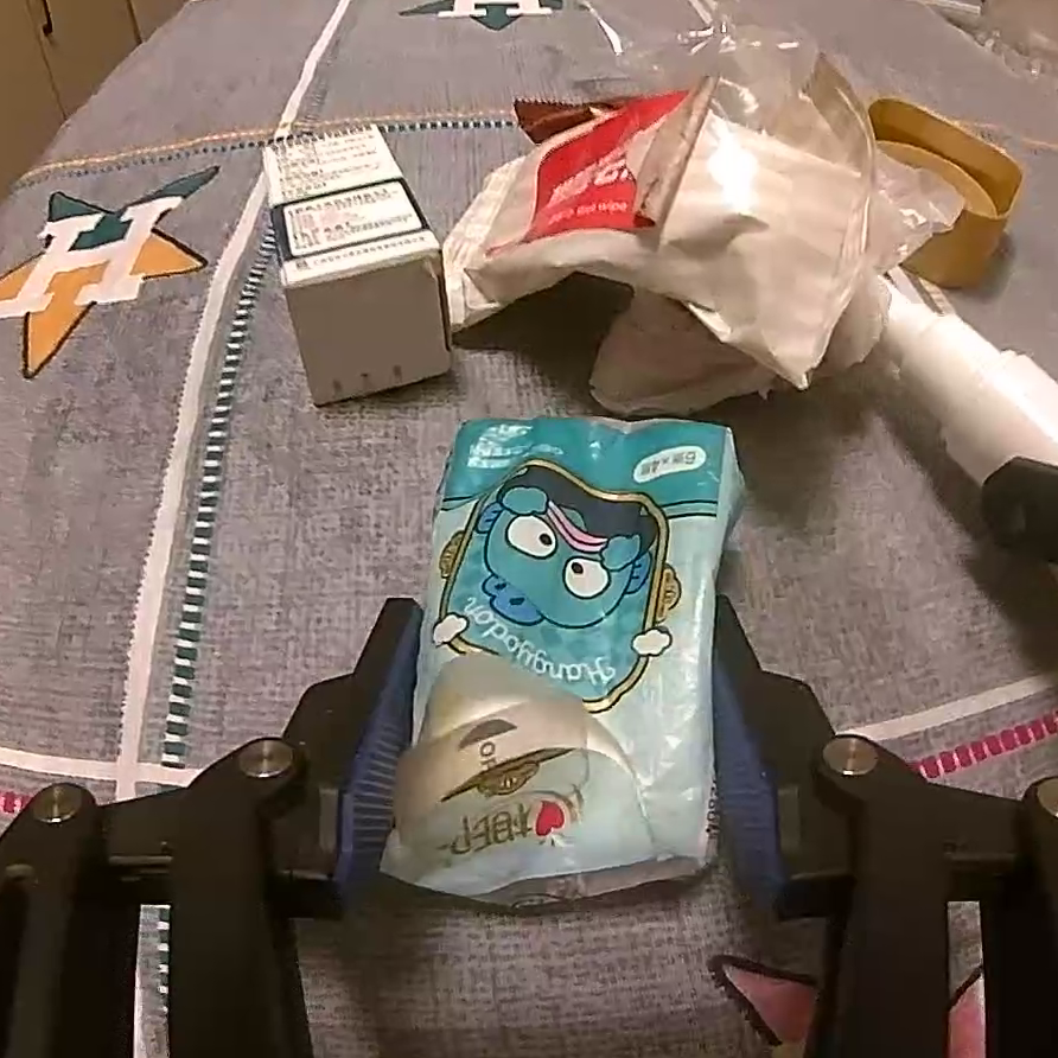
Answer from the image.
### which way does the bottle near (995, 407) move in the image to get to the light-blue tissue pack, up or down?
Down

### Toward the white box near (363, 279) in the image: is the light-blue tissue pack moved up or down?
Up

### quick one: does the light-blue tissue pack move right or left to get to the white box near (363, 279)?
Left

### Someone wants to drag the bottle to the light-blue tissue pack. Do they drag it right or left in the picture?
Left

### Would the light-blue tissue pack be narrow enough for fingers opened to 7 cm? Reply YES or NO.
YES

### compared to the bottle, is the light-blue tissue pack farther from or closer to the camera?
Closer

